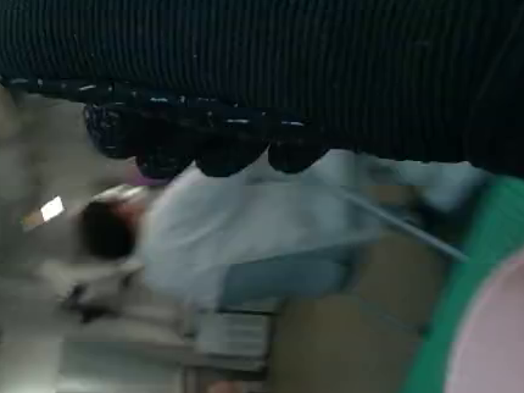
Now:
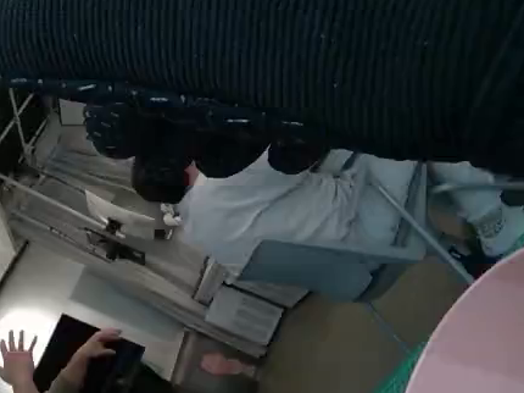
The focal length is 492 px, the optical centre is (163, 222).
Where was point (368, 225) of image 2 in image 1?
[324, 218]
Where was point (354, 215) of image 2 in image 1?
[307, 213]
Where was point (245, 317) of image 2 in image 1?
[234, 336]
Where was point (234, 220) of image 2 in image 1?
[195, 254]
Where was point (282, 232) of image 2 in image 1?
[245, 252]
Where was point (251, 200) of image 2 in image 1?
[206, 230]
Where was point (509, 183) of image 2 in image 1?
hidden
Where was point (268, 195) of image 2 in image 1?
[220, 220]
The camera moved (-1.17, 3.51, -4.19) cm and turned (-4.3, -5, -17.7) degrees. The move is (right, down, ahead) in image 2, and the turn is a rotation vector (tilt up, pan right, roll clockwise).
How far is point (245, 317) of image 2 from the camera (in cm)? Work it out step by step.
In image 1: (234, 336)
Lens distortion: small
Without the rotation = (234, 336) rotated by (4.3, 5, 17.7) degrees = (244, 322)
Parallax in y = 322 - 317 = 5 px, too small to triangulate
Depth by eye ≈ 390.6 cm
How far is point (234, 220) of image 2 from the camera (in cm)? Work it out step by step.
In image 1: (195, 254)
Lens distortion: small
Without the rotation = (195, 254) rotated by (4.3, 5, 17.7) degrees = (232, 233)
Parallax in y = 233 - 220 = 13 px
Pixels from centre = 233 - 222 = 11 px
Depth = (focal length * move down - pixels from centre * move ahead) / parallax = (492 * 3.51 - 11 * (-4.19)) / 13 = (1726.92 - (-46.09)) / 13 = 1773.01 / 13 = 136.4 cm
